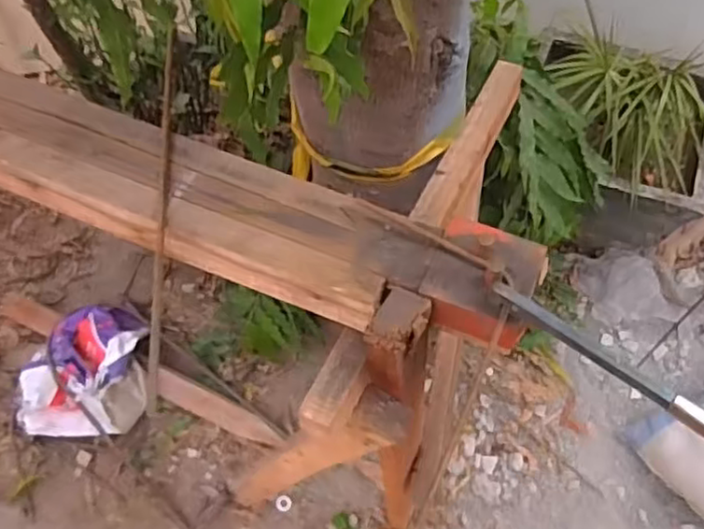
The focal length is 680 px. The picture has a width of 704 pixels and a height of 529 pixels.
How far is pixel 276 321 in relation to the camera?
1414 millimetres

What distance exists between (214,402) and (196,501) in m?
0.20

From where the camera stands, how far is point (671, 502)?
1.35m

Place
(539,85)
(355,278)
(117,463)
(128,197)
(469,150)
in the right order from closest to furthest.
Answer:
(355,278) < (128,197) < (469,150) < (539,85) < (117,463)

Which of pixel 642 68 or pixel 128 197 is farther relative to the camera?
pixel 642 68

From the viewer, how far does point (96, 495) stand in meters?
1.47

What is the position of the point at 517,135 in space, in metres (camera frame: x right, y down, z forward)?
(0.246, -0.191, 0.981)

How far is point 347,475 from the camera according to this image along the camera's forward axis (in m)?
1.44

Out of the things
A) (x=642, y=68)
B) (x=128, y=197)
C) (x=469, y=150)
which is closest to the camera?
(x=128, y=197)

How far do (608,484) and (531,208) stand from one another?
70.4 centimetres

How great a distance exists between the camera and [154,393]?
5.007 ft

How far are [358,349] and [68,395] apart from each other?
1.06 meters

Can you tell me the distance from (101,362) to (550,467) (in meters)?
0.98

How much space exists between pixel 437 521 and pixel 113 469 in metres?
0.69

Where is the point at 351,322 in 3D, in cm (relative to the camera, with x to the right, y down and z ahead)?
(0.1, 5.6, 65.4)

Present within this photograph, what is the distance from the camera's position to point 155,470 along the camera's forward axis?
147.9cm

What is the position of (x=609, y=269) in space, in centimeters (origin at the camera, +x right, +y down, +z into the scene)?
(61.6, 1.2, 156.4)

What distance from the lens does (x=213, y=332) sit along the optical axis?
164.6 cm

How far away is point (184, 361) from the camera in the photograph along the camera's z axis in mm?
1629

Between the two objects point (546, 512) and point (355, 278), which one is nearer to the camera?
point (355, 278)

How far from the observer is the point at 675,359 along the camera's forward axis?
1471 mm

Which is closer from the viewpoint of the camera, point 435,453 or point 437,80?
point 437,80

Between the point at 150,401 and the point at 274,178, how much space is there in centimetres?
95.8
